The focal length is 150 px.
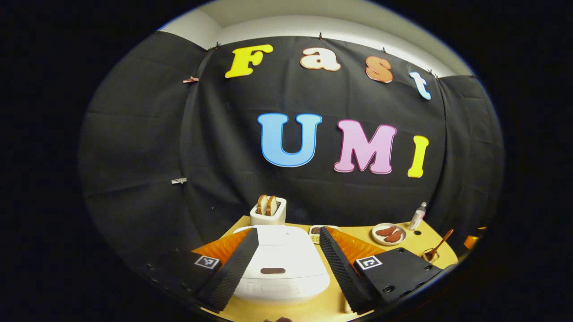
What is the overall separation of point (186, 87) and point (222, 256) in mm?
1003

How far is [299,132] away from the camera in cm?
65.4

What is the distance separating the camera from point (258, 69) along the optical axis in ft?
2.092

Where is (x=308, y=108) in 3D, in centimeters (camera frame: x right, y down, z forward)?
(10.2, -30.2, 63.3)

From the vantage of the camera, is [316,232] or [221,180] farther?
[221,180]

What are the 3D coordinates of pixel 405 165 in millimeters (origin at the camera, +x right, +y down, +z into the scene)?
(648, 8, 585)

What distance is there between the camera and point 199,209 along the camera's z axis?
728mm

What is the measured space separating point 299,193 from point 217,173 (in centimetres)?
46.4

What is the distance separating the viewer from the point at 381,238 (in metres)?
0.484

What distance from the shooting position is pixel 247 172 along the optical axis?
713 millimetres

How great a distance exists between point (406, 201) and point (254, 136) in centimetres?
96.1

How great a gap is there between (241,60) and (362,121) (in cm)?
82.7

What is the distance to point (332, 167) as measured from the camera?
650 millimetres

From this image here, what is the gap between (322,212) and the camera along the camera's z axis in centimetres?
68.0

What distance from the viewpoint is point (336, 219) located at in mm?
674

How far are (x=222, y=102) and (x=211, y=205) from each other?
0.691 metres

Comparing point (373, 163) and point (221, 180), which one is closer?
point (373, 163)

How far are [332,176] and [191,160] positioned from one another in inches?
30.61

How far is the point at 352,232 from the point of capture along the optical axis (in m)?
0.590

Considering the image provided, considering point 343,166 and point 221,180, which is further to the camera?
point 221,180

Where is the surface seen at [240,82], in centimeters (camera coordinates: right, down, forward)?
(-26.8, -52.2, 65.8)
